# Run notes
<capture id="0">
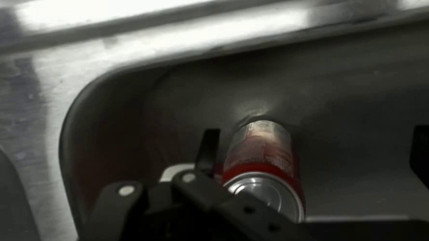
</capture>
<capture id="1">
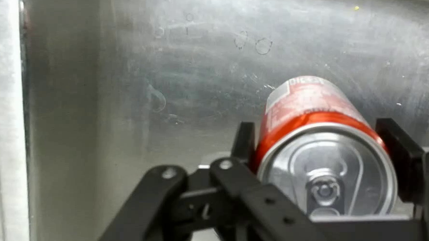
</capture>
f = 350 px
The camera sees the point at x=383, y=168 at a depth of 5 inches.
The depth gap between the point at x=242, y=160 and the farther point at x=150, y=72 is 10 inches.
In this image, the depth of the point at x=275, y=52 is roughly 14 inches.
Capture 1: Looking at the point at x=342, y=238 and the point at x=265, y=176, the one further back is the point at x=265, y=176.
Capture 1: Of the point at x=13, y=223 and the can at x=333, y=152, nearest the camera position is the can at x=333, y=152.
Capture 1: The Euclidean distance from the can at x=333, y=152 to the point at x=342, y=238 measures 2 inches.
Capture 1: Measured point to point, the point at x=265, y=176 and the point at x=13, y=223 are 10 inches apart.
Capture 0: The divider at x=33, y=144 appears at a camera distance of 7 inches.
